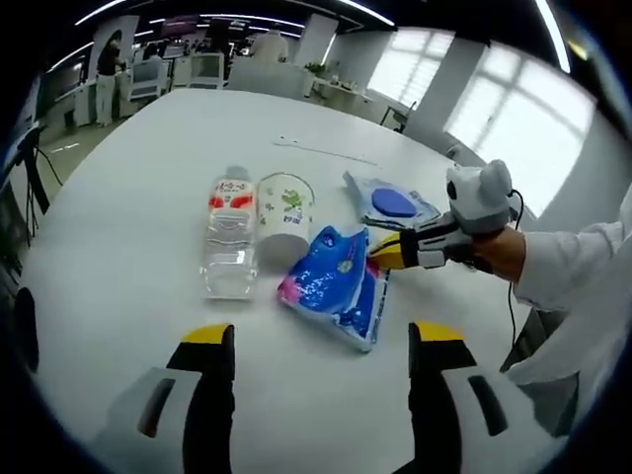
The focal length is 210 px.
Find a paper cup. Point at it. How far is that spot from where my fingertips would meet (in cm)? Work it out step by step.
Where the fingertips would meet: at (317, 315), depth: about 12.4 cm
Paper cup: at (283, 195), depth: about 21.0 cm
Forward = object depth - fingertip depth = 21.0 - 12.4 = 8.6 cm
Right of the fingertips: about -3.6 cm
Down from the fingertips: about -9.2 cm
Distance = sqrt(forward^2 + right^2 + down^2) = sqrt(8.6^2 + (-3.6)^2 + (-9.2)^2) = 13.1 cm
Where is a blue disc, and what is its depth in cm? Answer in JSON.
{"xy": [393, 204], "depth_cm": 38.0}
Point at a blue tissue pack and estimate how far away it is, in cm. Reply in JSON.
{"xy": [332, 286], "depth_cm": 20.6}
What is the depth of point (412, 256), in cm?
22.4
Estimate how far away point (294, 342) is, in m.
0.17
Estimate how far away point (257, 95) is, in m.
0.74
